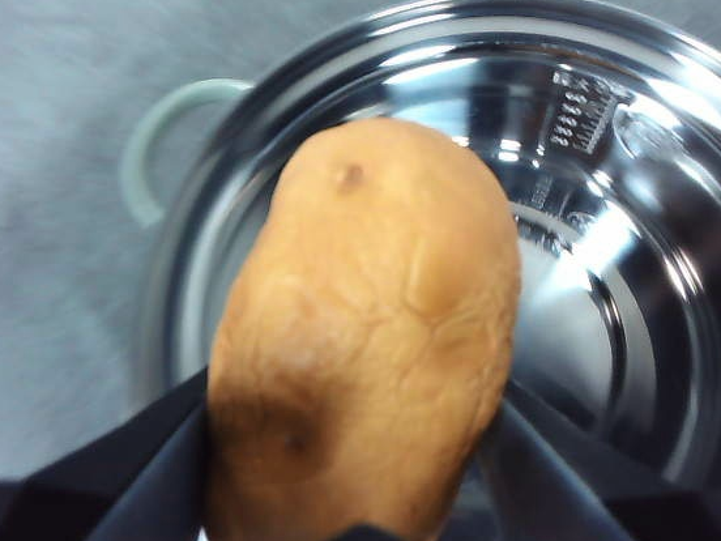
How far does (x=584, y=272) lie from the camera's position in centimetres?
30.2

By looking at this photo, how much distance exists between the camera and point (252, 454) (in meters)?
0.091

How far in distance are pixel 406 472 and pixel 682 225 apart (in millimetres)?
201

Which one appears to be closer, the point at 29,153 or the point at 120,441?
the point at 120,441

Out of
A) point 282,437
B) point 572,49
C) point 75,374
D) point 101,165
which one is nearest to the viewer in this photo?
point 282,437

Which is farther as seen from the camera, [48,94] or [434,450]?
[48,94]

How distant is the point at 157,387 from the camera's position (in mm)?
210

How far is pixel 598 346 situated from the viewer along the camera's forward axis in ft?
0.969

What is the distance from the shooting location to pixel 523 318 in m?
0.311

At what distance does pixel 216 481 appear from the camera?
0.336 feet

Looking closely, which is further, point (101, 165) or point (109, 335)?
point (101, 165)

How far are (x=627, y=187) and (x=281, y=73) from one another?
0.152 m

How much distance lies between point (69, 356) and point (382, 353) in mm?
326

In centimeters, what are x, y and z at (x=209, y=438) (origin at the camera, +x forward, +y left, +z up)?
(10.8, 2.7, -3.1)

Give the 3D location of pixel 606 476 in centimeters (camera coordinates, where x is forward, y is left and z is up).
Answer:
(8.6, -3.6, -3.0)

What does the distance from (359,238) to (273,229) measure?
16 mm

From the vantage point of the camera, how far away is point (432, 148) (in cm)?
10.1

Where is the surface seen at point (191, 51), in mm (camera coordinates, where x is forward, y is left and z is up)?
(410, 118, 153)

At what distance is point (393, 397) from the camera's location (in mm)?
86

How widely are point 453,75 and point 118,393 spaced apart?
0.256m

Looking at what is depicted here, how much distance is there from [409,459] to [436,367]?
0.046 ft

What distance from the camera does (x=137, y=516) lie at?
0.272ft

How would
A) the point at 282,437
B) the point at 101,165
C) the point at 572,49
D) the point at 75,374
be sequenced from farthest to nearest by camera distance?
the point at 101,165
the point at 75,374
the point at 572,49
the point at 282,437
